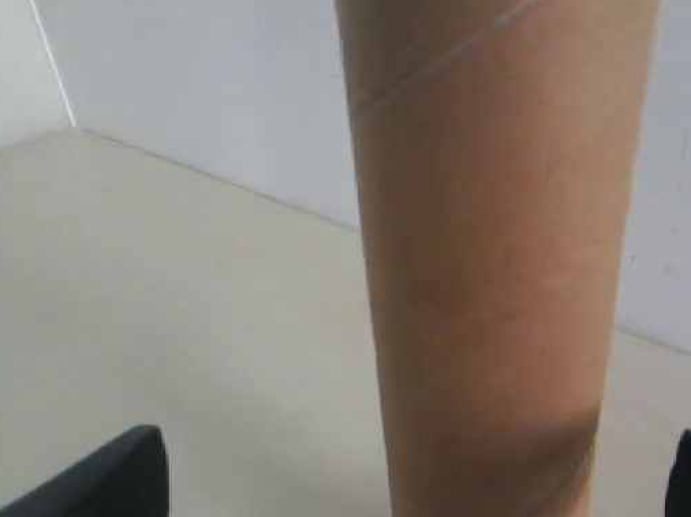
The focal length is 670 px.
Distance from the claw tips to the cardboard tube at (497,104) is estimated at 7cm.
